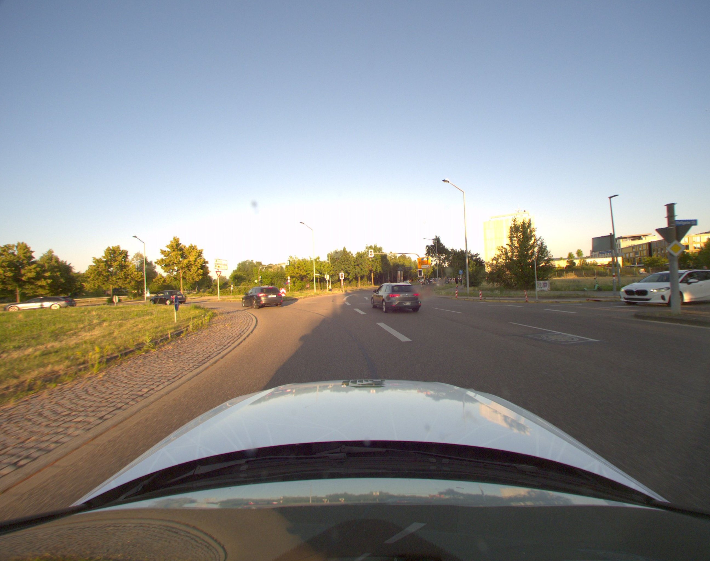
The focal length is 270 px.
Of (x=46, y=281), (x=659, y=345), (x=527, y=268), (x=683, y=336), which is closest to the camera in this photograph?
(x=659, y=345)

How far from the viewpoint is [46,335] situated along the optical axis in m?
7.14

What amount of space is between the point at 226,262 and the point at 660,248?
35.6 meters

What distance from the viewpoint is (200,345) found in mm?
6391

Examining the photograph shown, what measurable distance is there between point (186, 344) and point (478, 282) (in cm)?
3688

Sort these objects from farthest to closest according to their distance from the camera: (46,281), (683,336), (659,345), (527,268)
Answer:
(46,281) → (527,268) → (683,336) → (659,345)

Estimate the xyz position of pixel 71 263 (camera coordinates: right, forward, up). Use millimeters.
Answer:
(-51135, 47084, 2746)

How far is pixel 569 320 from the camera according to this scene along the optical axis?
8.86 metres

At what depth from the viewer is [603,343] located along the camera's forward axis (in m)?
5.76

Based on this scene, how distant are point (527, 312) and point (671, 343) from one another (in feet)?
18.5

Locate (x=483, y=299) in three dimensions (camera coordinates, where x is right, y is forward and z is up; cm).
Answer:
(853, 1840, -140)

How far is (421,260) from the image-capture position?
35349 millimetres

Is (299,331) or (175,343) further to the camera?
(299,331)

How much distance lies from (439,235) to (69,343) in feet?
192

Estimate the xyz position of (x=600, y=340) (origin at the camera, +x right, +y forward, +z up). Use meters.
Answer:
(5.46, 6.04, -1.38)

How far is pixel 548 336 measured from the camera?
6474mm

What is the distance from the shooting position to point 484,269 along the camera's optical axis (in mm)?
30956

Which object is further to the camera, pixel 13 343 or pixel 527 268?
pixel 527 268

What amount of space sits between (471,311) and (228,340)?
10172 millimetres

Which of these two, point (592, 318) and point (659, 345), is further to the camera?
point (592, 318)

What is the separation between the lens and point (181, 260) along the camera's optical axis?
43.4m

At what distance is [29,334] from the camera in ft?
24.2

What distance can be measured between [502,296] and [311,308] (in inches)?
581
